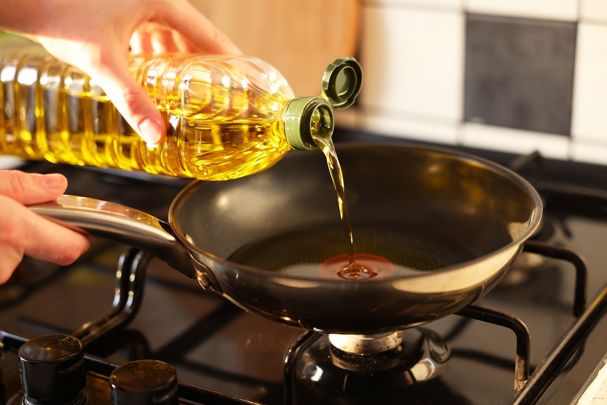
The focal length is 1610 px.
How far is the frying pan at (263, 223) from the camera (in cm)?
102.6
